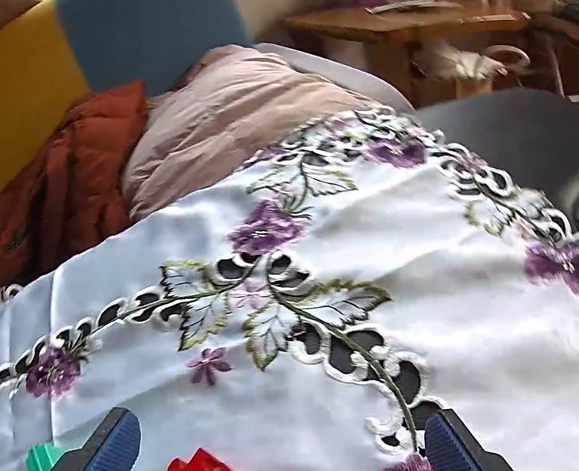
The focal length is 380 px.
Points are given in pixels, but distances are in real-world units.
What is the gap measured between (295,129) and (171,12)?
1.723 feet

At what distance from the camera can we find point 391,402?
178mm

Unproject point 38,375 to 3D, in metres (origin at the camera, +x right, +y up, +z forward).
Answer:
(-0.203, -0.103, 0.242)

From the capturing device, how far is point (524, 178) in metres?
0.287

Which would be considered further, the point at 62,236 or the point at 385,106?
the point at 62,236

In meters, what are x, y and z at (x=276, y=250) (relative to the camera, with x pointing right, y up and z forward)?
(-0.010, -0.011, 0.284)

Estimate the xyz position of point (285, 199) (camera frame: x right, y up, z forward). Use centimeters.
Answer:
(-0.4, 3.1, 32.5)

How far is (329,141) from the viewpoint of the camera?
15.33 inches

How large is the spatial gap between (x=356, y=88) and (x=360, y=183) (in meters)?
0.253

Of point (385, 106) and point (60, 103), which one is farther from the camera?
point (60, 103)

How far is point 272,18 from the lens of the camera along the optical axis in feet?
3.415

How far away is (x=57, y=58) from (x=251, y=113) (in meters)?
0.531

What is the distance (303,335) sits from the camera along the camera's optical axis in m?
0.222

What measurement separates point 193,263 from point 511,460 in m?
0.255

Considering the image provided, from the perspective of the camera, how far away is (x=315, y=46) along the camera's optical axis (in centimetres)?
106.3

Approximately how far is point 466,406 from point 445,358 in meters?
0.031

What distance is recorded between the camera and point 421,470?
0.146 meters

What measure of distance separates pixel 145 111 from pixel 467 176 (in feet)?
1.849

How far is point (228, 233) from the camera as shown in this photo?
312 millimetres

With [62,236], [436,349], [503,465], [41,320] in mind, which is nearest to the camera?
[503,465]

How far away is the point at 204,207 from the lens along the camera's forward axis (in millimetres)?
347

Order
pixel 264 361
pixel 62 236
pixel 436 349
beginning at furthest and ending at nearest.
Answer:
pixel 62 236
pixel 264 361
pixel 436 349
